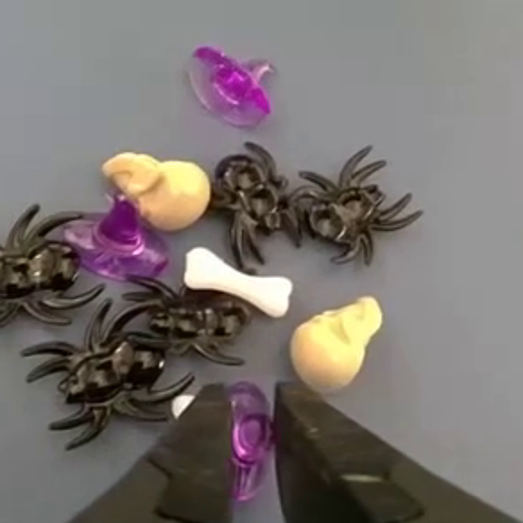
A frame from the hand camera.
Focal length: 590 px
To get to the white bone, what vertical direction in the photo does the small purple trinket need to move in? -> up
Is the tan skull to the right of the small purple trinket or to the left of it, in the image? -> right
In the robot's view, is the tan skull narrower than 4 centimetres? -> yep
Moving the tan skull horizontally to reach the white bone: right or left? -> left
To bring the tan skull over to the small purple trinket, does the robot need to move it down or up in the image? -> down
